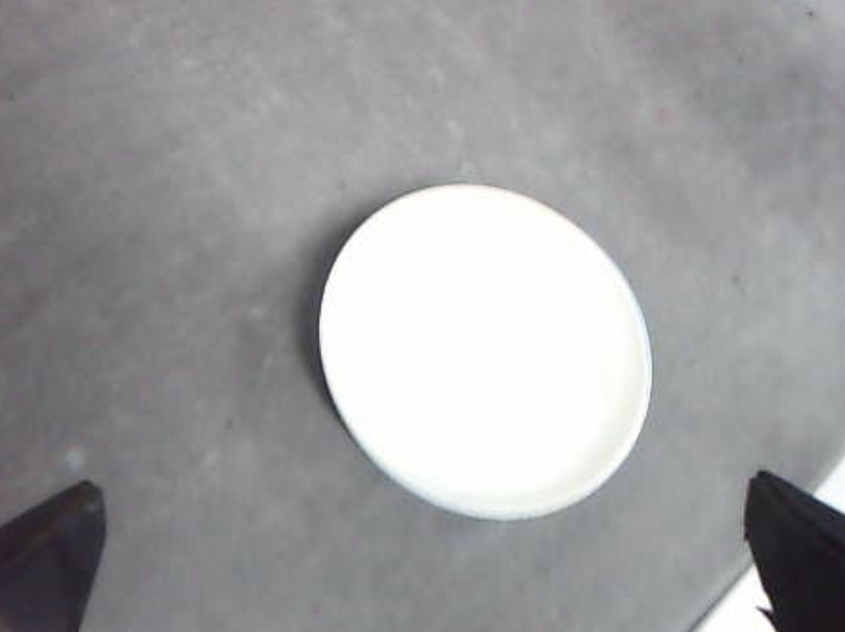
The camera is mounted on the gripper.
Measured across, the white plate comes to 0.203 m.
